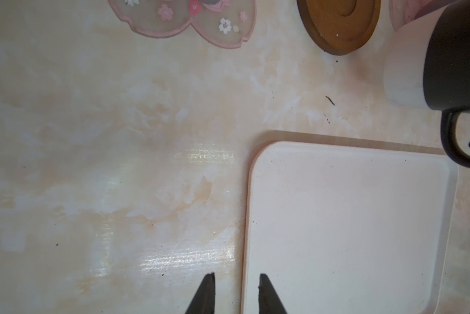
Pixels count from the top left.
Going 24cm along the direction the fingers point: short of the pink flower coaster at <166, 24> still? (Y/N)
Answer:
N
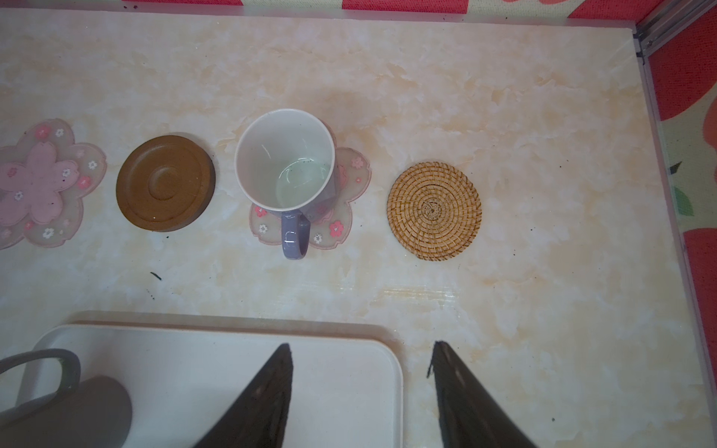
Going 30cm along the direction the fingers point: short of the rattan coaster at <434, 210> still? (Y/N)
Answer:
N
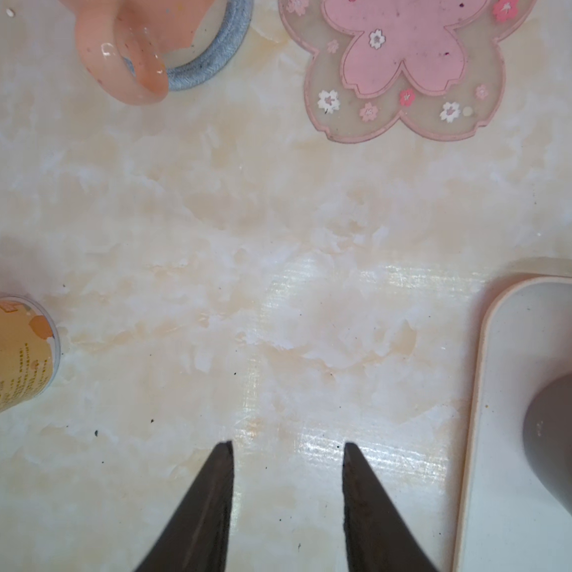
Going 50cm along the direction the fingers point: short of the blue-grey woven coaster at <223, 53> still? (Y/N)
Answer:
N
